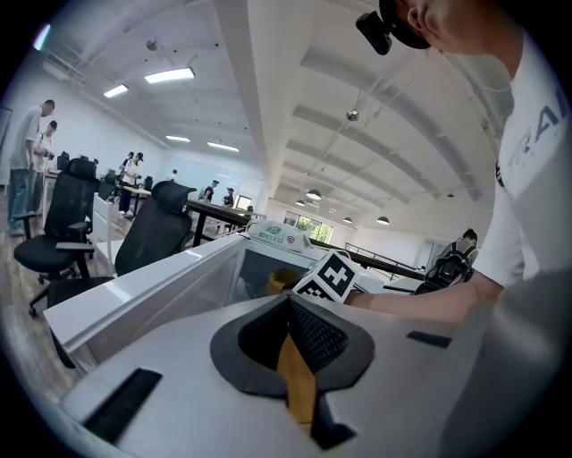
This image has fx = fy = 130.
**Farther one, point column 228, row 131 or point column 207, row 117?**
Point column 228, row 131.

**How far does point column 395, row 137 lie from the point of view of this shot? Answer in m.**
2.3 m.

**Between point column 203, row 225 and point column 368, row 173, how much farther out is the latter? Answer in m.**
3.1 m.

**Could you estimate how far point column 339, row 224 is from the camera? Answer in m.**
5.8 m.

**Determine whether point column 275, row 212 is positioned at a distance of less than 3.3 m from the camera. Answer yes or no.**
No.

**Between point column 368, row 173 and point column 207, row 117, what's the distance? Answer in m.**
5.5 m.

